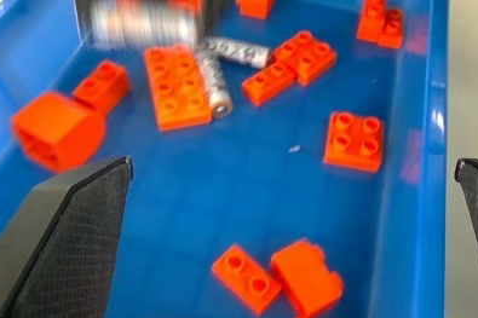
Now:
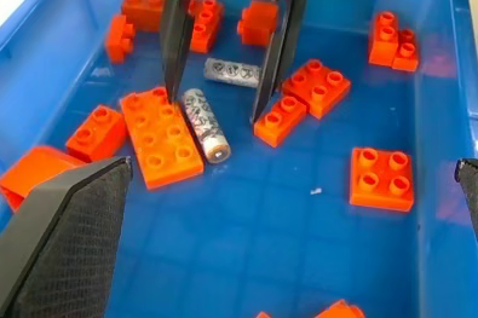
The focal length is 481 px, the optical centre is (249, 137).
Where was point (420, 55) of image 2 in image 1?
[405, 33]
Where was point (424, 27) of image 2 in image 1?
[410, 7]
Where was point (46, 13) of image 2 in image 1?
out of view
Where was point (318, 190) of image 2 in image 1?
[297, 147]
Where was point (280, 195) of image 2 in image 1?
[262, 150]
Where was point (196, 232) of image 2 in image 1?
[184, 177]
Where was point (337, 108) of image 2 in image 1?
[322, 76]
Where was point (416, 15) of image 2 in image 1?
out of view
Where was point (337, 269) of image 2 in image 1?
[306, 215]
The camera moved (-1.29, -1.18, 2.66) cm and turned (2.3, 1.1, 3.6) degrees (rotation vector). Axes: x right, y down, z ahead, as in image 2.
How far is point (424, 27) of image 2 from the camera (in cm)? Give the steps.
Match in image 1: (410, 7)
Lens distortion: small
Without the rotation = (410, 7) rotated by (-2.3, -1.1, -3.6) degrees = (390, 19)
Shift in x = 390 - 424 = -34 px
Pixels from centre = 390 - 249 = 141 px
Depth = (focal length * move right - pixels from centre * move ahead) / shift = (481 * (-1.29) - 141 * 2.66) / (-34) = (-620.49 - 375.06) / (-34) = -995.55 / (-34) = 29.3 cm
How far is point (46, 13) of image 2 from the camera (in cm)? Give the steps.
Match in image 1: out of view, so can't triangulate
Estimated depth: about 25.8 cm
